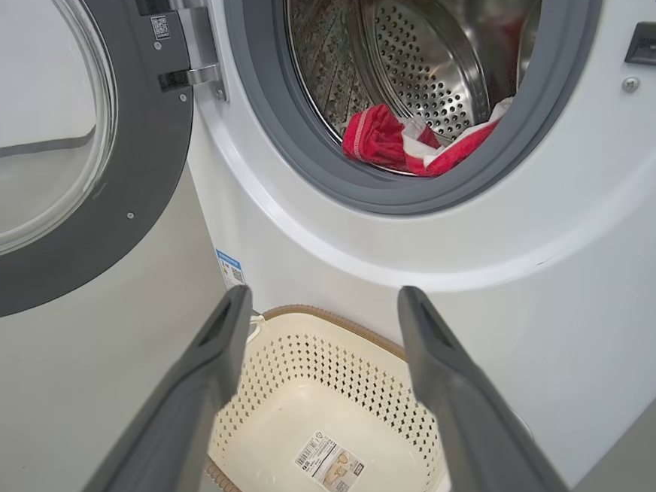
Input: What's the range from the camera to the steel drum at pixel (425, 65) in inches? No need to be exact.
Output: about 26 inches
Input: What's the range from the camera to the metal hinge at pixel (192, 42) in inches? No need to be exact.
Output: about 17 inches
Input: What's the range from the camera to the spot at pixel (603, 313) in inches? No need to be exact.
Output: about 11 inches
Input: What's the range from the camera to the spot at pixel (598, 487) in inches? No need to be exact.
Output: about 17 inches
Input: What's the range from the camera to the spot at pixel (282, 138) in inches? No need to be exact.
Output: about 17 inches
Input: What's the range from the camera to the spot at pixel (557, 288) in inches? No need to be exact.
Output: about 12 inches
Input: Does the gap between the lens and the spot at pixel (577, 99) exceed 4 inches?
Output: yep
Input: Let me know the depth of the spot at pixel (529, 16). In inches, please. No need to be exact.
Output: about 21 inches
